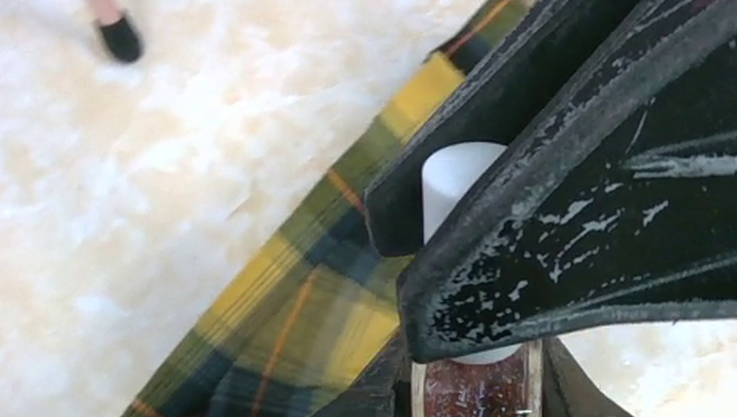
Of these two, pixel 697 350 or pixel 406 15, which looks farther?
pixel 406 15

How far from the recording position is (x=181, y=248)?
15.19 inches

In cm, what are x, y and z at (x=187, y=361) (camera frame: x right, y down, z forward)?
(-8.0, 7.0, 32.2)

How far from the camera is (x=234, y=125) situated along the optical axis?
414 millimetres

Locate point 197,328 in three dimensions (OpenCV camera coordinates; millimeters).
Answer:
(-76, 55, 326)

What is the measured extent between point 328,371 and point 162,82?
20.5 centimetres

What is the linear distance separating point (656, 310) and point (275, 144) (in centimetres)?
33.3

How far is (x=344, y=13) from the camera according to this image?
44.4 centimetres

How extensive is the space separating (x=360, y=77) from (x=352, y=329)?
171mm

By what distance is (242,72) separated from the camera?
0.43 metres

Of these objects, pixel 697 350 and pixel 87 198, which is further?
pixel 87 198

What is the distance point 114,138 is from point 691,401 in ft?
1.16

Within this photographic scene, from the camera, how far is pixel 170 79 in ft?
1.39

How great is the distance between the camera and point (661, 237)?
9.0cm

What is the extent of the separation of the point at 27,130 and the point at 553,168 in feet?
1.28

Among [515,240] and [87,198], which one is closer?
[515,240]

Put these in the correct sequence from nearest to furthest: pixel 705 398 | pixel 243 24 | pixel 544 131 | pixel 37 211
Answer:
pixel 544 131, pixel 705 398, pixel 37 211, pixel 243 24

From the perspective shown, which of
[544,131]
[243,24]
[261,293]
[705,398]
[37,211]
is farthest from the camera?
[243,24]

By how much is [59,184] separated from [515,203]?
0.36m

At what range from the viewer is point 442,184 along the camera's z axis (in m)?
0.09

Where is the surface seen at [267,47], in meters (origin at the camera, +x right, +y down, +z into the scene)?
(-0.058, -0.095, 0.433)

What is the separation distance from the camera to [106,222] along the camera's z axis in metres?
0.39

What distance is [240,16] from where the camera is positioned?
441 millimetres
